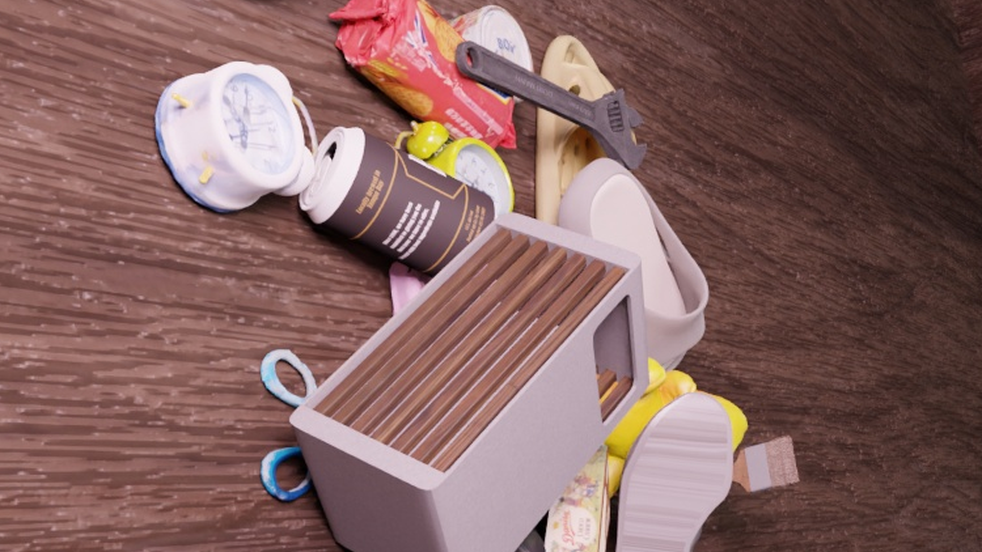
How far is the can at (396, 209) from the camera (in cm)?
84.2
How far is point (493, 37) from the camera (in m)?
1.01
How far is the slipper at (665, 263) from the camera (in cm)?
108.6
